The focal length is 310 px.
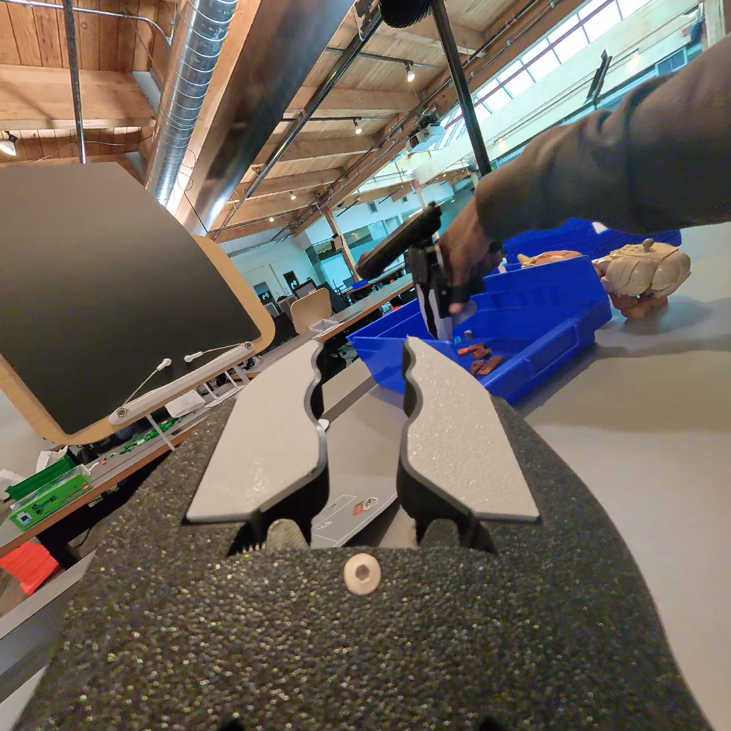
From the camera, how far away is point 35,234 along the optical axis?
0.436 meters

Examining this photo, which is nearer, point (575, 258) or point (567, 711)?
point (567, 711)

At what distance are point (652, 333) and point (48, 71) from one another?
4.252 meters

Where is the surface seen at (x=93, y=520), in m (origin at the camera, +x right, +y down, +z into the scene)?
(-1.201, 0.685, 1.354)

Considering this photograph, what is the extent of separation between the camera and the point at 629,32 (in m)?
4.311

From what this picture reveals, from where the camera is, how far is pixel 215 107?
9.289 ft

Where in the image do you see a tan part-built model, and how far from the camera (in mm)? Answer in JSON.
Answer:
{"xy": [645, 273], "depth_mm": 345}

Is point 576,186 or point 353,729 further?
point 576,186

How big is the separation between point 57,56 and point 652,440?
4.254 meters

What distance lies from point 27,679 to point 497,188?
661 millimetres

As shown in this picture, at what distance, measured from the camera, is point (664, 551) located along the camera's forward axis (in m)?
0.161

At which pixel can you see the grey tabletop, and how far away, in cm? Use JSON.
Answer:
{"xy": [632, 455], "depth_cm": 21.8}

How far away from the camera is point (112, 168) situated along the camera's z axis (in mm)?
553

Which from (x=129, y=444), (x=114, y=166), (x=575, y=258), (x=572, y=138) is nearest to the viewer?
(x=572, y=138)

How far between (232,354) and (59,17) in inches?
141.78

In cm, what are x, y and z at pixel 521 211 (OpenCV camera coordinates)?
(17.4, -17.3, 34.4)

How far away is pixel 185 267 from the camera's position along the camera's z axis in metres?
0.513

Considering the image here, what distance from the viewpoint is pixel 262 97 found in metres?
2.509

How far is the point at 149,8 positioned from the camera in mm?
2381
